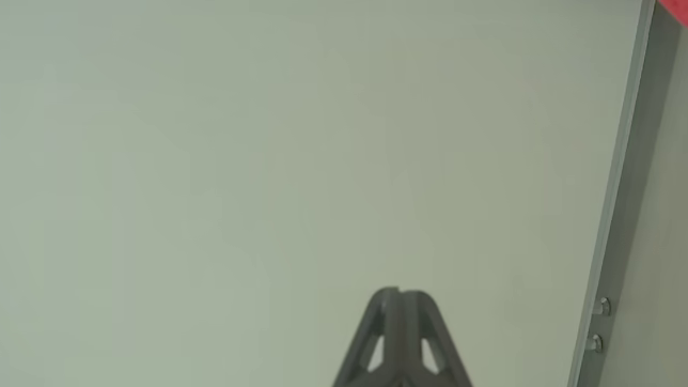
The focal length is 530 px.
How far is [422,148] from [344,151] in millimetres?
124

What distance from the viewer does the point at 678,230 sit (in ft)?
2.55

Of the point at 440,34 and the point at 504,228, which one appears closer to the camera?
the point at 440,34

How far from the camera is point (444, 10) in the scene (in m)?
0.77

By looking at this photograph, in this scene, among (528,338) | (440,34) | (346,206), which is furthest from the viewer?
(528,338)

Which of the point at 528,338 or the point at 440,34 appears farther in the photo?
the point at 528,338

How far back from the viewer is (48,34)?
78.8 centimetres

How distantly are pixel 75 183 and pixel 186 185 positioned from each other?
0.17 meters

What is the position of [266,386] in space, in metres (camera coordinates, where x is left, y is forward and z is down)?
(0.151, 0.996, 0.376)

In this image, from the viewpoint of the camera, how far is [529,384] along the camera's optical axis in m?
1.00

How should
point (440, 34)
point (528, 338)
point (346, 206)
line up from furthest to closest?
point (528, 338)
point (346, 206)
point (440, 34)

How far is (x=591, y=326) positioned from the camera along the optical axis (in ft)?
3.45

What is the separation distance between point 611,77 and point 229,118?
0.59 m

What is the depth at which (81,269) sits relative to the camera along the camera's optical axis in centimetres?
90.7

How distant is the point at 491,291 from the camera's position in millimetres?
929

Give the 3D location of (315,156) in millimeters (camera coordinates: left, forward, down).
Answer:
(44, 848, -56)

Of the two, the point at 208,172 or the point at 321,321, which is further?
the point at 321,321

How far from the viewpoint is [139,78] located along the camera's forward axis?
80.8 centimetres

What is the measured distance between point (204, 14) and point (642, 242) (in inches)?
31.34

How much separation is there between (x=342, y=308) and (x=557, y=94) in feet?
1.67

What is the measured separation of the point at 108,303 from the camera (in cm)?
92.7

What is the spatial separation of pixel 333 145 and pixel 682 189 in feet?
1.78

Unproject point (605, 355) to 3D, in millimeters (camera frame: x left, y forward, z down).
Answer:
(-534, 1004, 329)
